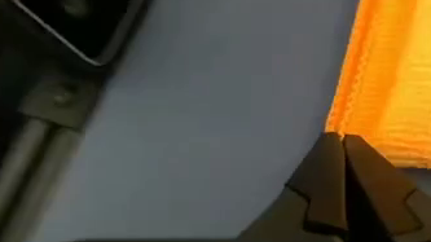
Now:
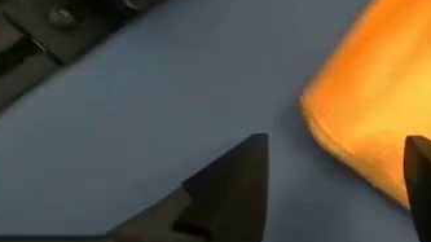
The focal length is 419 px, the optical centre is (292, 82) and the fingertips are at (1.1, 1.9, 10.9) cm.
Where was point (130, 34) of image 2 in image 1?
[119, 86]
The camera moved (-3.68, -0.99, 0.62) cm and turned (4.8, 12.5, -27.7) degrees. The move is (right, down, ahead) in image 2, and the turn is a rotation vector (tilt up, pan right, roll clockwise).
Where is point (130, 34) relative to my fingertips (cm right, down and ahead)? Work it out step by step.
Same point in image 1: (119, 86)
Lens distortion: small
With the camera's turn undone = (119, 86) rotated by (-4.8, -12.5, 27.7) degrees = (17, 8)
Shift in x = 17 - 130 = -113 px
Pixels from centre = 17 - 292 = -275 px
Depth = (focal length × move right - pixels from centre × move ahead) / shift = (419 × (-3.68) - (-275) × 0.62) / (-113) = (-1541.92 - (-170.5)) / (-113) = -1371.42 / (-113) = 12.1 cm
Right of the camera = (x - centre x) × depth / focal length = (130 - 292) × 12.1 / 419 = -4.7 cm
Down from the camera = (y - centre y) × depth / focal length = (34 - 82) × 12.1 / 419 = -1.4 cm
Offset = (right, down, depth) - fingertips = (-4.7, -1.4, 12.1) - (1.1, 1.9, 10.9) = (-5.8, -3.3, 1.2) cm
Would closing now pinch that exact spot? no
